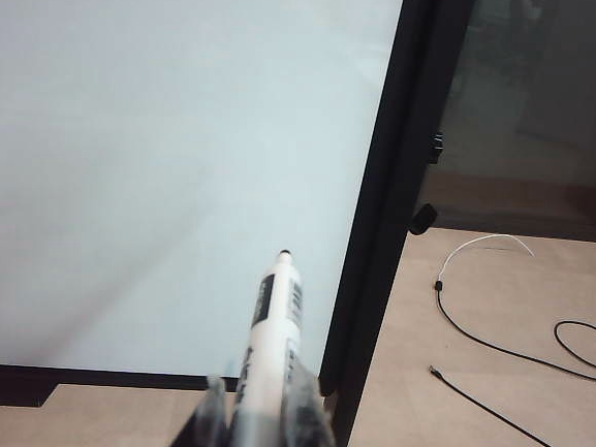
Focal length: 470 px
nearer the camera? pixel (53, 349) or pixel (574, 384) That would be pixel (53, 349).
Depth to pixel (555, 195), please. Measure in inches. Somewhere near 87.4in.
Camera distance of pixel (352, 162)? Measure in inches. About 12.2in.
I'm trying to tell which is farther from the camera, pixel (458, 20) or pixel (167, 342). Pixel (167, 342) is deeper.
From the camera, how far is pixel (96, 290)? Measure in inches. It's 13.6in away.
